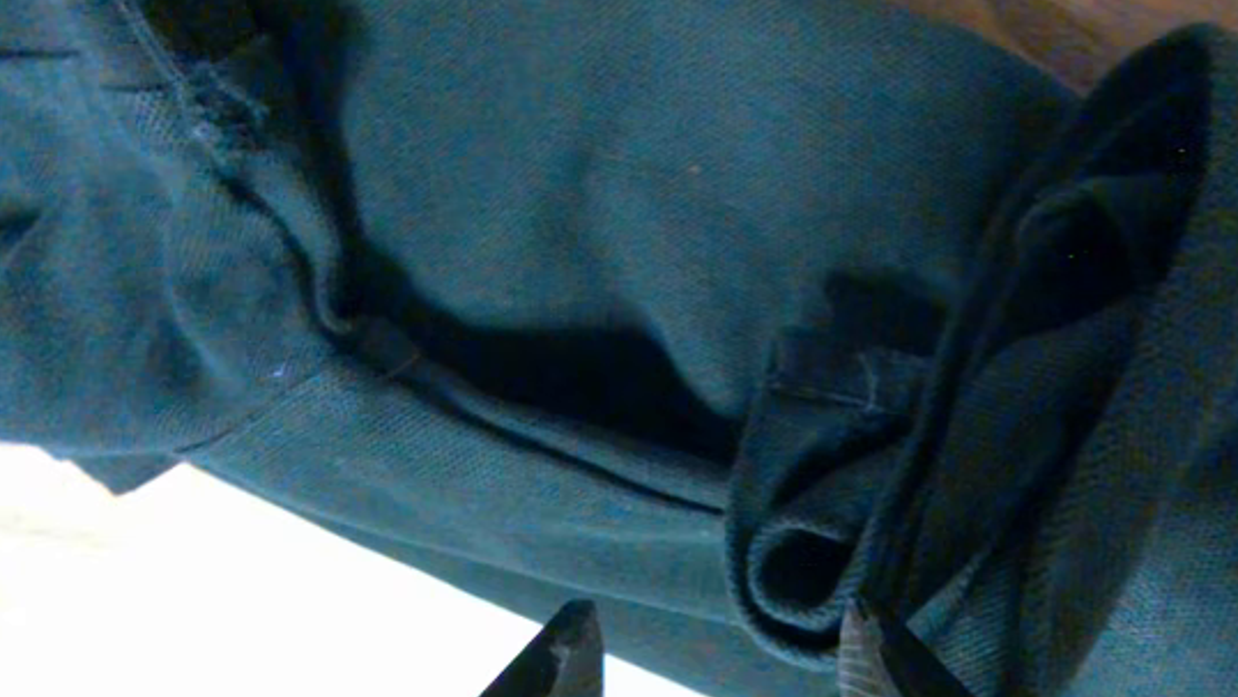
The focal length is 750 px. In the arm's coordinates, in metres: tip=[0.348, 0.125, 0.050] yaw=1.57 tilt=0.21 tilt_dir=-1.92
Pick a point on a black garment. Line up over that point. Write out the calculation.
Black garment: at (491, 256)
Going straight down, the gripper lands at: (740, 578)
Offset right in the picture ≈ -0.056 m
Offset up in the picture ≈ 0.038 m
Picture right, in the arm's axes = (cos(yaw), sin(yaw)) = (cos(1.57), sin(1.57)) = (0.001, 1.000)
Picture up, in the arm's axes = (-sin(yaw), cos(yaw)) = (-1.000, 0.001)
Move = offset right × picture right + offset up × picture up = -0.056 × (0.001, 1.000) + 0.038 × (-1.000, 0.001) = (-0.038, -0.056) m
New position = tip + move = (0.348, 0.125) + (-0.038, -0.056) = (0.310, 0.069) m
Length of the move = √((-0.038)² + (-0.056)²) = 0.068 m
Lined up already (within 0.02 m)? 0.068 ≥ 0.02, so no
